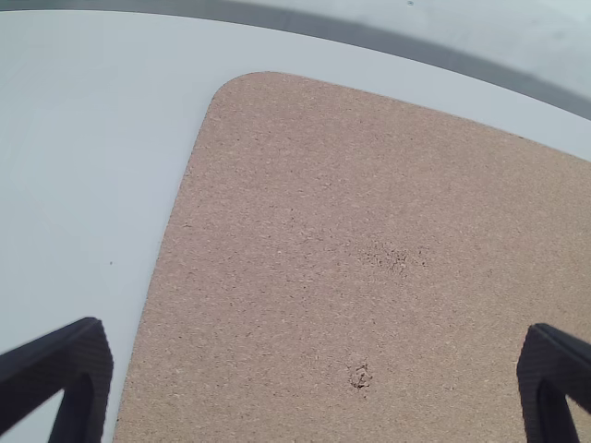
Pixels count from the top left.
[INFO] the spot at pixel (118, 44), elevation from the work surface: 0.0cm
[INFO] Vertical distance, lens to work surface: 26.7cm
